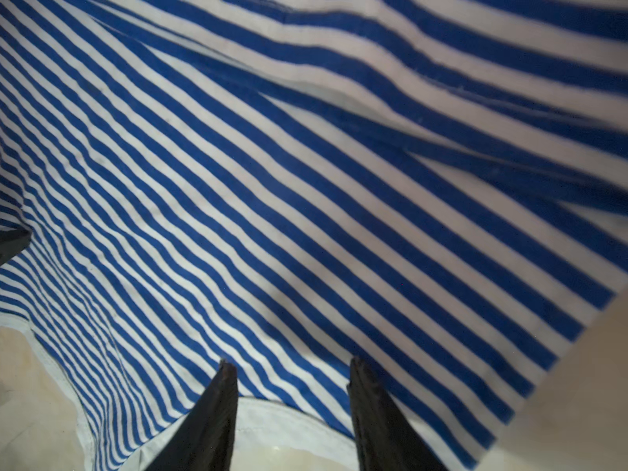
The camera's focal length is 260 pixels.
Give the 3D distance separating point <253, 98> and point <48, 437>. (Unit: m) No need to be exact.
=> 0.31 m.
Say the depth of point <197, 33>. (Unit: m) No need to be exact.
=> 0.09 m.
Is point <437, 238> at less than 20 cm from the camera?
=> Yes.
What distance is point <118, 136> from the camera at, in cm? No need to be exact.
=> 11 cm.
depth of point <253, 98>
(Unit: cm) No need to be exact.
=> 9 cm.
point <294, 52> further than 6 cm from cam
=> Yes.
